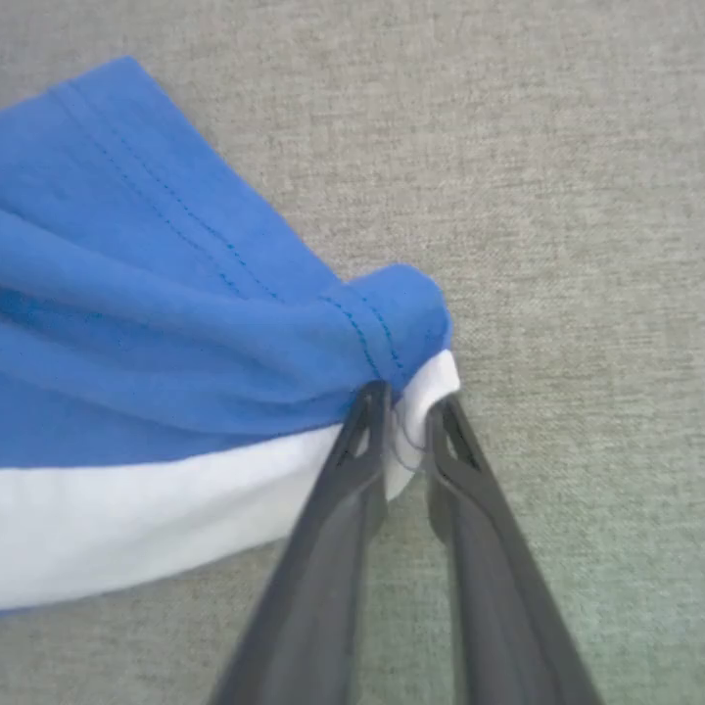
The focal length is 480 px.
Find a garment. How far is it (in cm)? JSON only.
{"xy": [71, 353], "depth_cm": 10.0}
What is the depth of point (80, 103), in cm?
10.8
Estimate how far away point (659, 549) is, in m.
0.093
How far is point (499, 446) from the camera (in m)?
0.098
